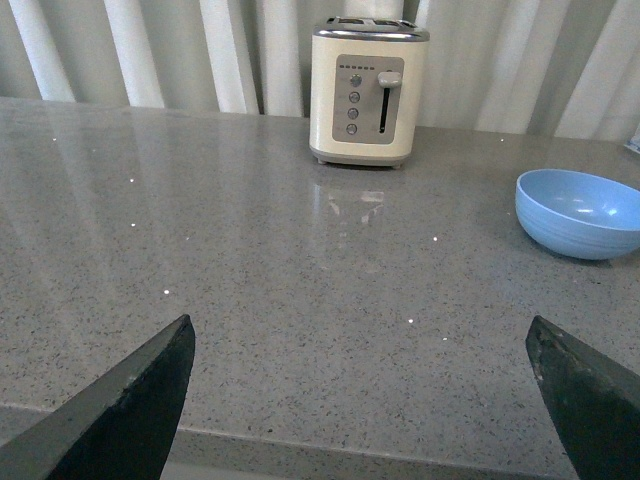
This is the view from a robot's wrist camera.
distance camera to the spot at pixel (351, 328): 12 in
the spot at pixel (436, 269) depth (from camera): 15 in
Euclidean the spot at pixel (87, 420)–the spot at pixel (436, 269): 14 in
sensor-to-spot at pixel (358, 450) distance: 9 in
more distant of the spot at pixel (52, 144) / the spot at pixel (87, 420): the spot at pixel (52, 144)
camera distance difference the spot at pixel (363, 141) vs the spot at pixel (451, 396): 11 in
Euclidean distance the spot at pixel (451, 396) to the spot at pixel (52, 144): 27 in
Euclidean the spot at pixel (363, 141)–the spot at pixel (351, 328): 12 in
